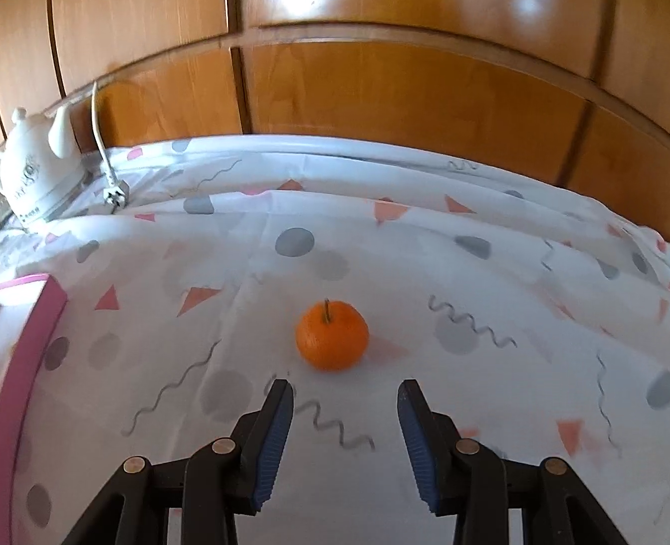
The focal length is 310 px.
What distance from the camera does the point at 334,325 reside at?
155 millimetres

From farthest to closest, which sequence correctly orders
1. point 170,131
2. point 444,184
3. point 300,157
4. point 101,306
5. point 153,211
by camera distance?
point 170,131 → point 300,157 → point 444,184 → point 153,211 → point 101,306

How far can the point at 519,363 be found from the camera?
169 mm

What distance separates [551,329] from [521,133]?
223 mm

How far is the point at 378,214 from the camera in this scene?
0.227m

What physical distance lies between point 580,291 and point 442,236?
12.8 cm

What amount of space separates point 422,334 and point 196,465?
156 millimetres

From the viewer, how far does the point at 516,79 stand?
23.0 centimetres

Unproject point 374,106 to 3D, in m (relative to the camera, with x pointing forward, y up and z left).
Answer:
(0.298, 0.180, -0.040)

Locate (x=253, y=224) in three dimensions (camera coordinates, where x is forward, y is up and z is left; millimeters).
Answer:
(247, 40, 67)

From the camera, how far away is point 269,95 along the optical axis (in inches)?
12.22

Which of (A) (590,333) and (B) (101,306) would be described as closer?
(A) (590,333)

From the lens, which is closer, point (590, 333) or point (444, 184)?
point (590, 333)

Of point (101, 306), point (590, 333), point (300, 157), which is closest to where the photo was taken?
point (590, 333)

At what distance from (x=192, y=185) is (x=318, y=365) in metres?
0.257

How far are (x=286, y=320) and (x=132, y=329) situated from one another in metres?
0.114

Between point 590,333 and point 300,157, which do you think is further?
point 300,157

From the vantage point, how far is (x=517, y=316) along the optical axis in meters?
0.190

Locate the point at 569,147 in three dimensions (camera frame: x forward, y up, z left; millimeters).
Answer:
(256, 152, -262)

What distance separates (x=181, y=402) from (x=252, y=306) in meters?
0.079

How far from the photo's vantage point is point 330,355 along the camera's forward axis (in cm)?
15.2

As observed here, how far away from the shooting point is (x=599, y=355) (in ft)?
0.473

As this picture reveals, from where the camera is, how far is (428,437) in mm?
75
